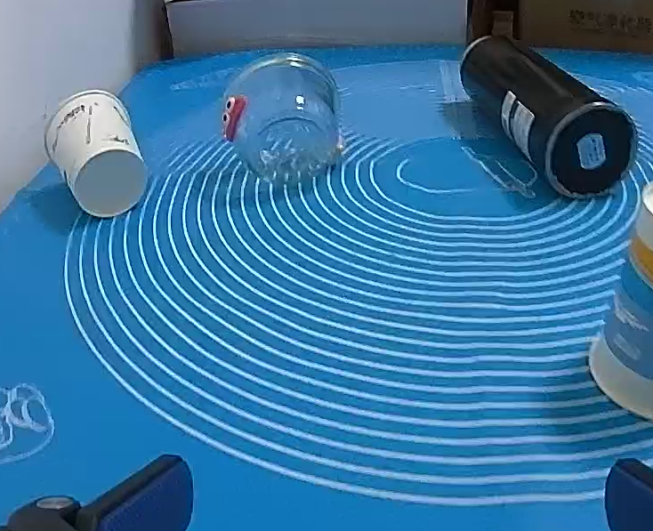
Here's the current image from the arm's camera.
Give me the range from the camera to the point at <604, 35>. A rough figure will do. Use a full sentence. The point at <604, 35> appears at a camera distance of 30 inches.
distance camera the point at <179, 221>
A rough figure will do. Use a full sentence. Looking through the camera, the point at <179, 221> is about 17 inches away.
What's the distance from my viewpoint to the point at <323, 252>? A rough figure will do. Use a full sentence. Looking through the camera, the point at <323, 252> is about 15 inches away.
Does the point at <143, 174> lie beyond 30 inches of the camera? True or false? false
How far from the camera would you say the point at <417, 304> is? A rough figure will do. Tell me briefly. The depth of the point at <417, 304> is 13 inches.
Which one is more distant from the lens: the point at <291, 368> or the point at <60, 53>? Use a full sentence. Given the point at <291, 368> and the point at <60, 53>, the farther one from the lens is the point at <60, 53>.
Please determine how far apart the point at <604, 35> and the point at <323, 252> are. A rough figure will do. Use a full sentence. A straight line from the point at <604, 35> to the point at <323, 252> would be 23 inches long.
